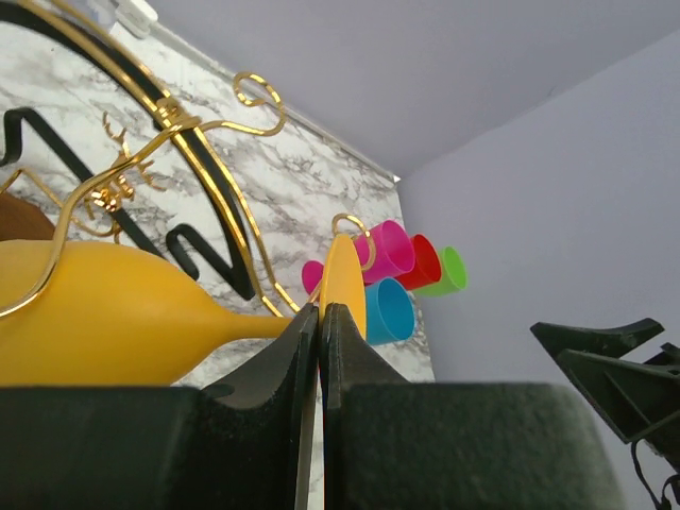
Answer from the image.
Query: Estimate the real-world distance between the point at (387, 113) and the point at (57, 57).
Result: ~23.0 inches
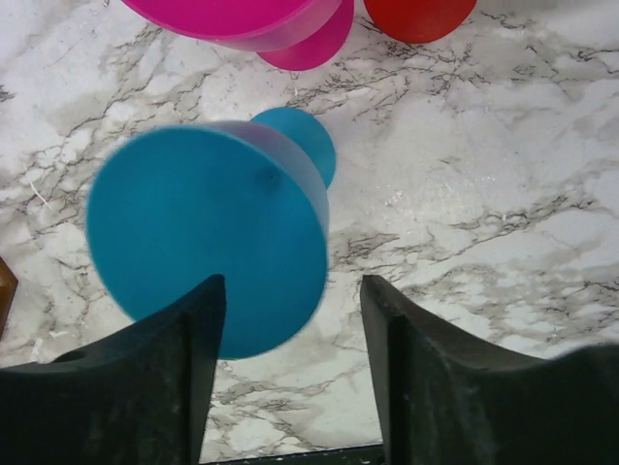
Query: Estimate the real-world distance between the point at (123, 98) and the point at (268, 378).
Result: ~10.2 inches
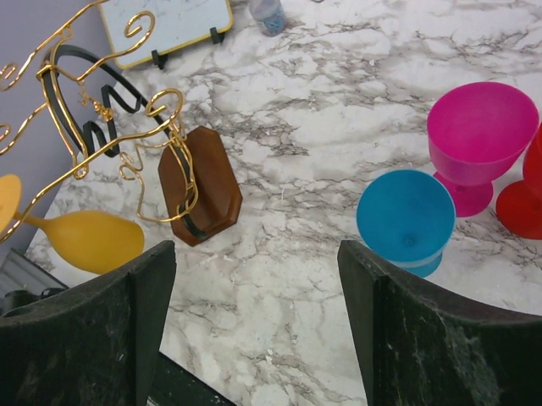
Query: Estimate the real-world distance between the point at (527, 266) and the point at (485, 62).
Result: ~11.4 inches
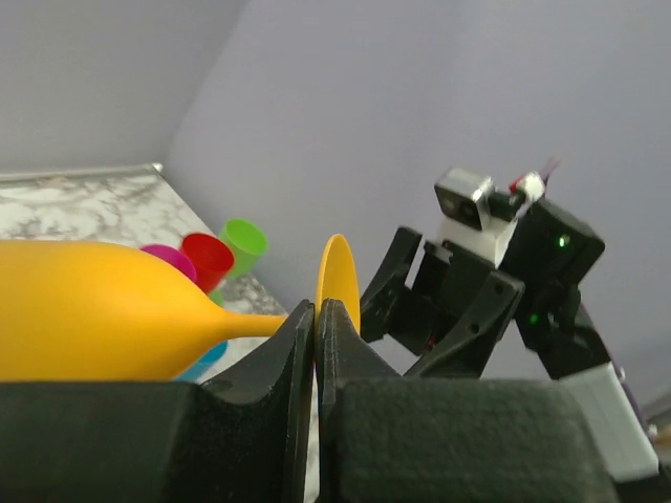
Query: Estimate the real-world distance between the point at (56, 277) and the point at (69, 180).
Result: ~29.1 inches
